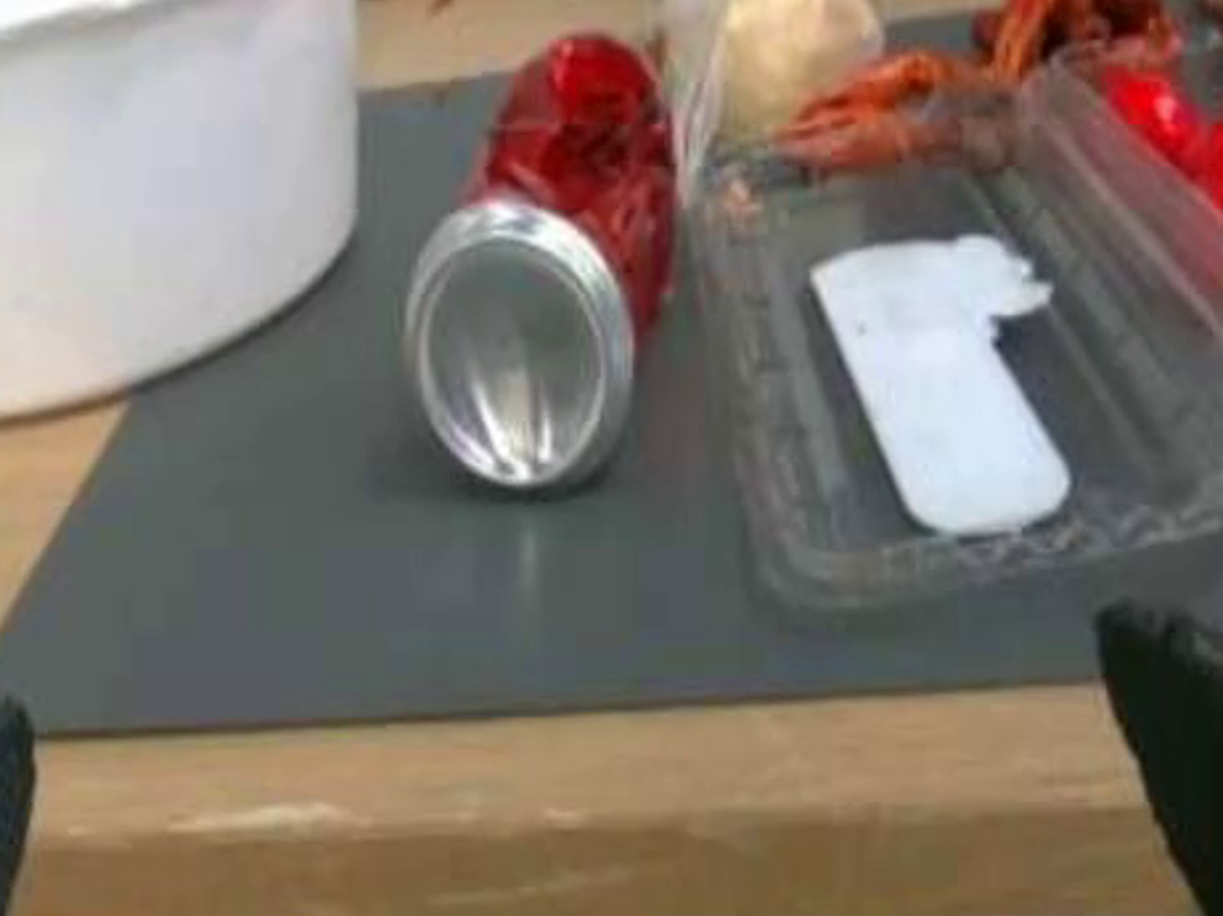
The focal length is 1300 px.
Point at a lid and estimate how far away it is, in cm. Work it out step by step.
Pixel: (514, 308)
Endpoints: (403, 344), (634, 344)
Size in pixels = 634 - 403 = 231 px
Physical size: about 5.6 cm
Distance from the camera = focal length * physical size / size in pixels = 1300 * 5.6 / 231 = 31.5 cm
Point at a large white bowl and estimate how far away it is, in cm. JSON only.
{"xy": [41, 128], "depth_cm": 35.5}
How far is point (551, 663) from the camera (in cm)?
27.2
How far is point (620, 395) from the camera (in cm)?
30.3
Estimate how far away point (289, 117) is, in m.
0.40
